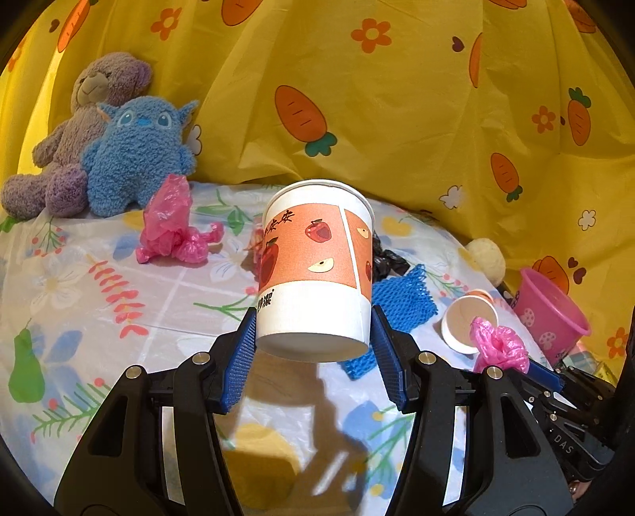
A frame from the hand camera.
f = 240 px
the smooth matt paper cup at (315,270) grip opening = 5.2 centimetres
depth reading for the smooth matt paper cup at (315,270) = 10.0 centimetres
